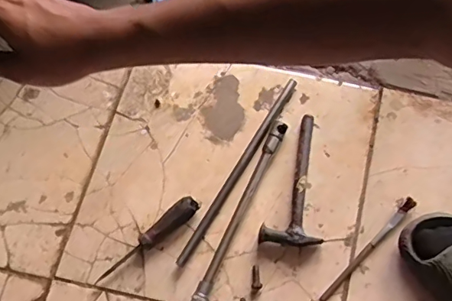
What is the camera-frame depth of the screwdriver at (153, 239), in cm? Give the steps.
Opposite edges: (98, 283), (188, 196)
Actual size parallel to the image plane ≈ 17.6 cm
Size in pixels = √((188 - 98)² + (283 - 196)²) = 125 px
Focal length ≈ 490 px
Distance = focal length · actual size / size in pixels = 490 · 17.6 / 125 = 69.0 cm
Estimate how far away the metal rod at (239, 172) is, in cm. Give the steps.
Opposite edges: (294, 81), (178, 268)
Actual size parallel to the image plane ≈ 33.5 cm
Size in pixels = √((294 - 178)² + (268 - 81)²) = 220 px
Distance = focal length · actual size / size in pixels = 490 · 33.5 / 220 = 74.6 cm
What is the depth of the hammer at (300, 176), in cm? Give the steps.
Opposite edges: (304, 115), (314, 246)
Actual size parallel to the image plane ≈ 19.6 cm
Size in pixels = √((314 - 304)² + (246 - 115)²) = 131 px
Distance = focal length · actual size / size in pixels = 490 · 19.6 / 131 = 73.3 cm
